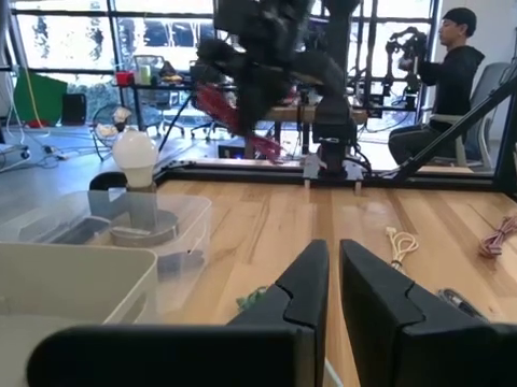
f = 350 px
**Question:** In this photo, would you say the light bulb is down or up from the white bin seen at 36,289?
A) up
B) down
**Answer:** A) up

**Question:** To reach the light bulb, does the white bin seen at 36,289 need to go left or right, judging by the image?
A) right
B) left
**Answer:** A) right

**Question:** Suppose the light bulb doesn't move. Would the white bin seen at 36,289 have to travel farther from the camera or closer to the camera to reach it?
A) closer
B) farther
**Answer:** B) farther

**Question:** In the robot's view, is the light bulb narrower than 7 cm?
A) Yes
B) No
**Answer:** A) Yes

